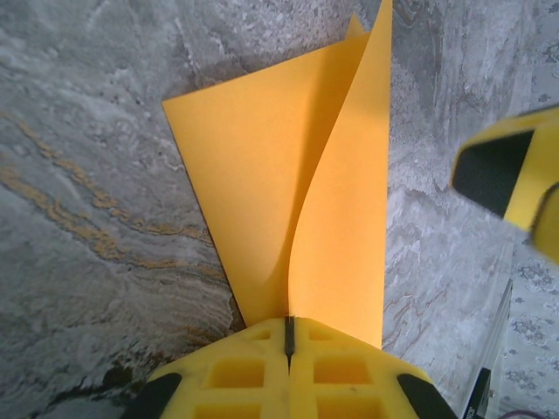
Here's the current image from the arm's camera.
In this image, the depth of the paper at 288,193 is roughly 3.5 in.
Between the spot at 489,117 and the spot at 298,192, the lens is nearest to the spot at 298,192.
Between the paper at 288,193 and the spot at 256,231, the distance is 0.5 in.
From where the picture was taken, the spot at 357,209 is about 4.5 in away.
The camera's distance to the spot at 256,231 comes out to 3.3 in.
Of the spot at 479,396 and the spot at 282,159, the one nearer the lens is the spot at 282,159.
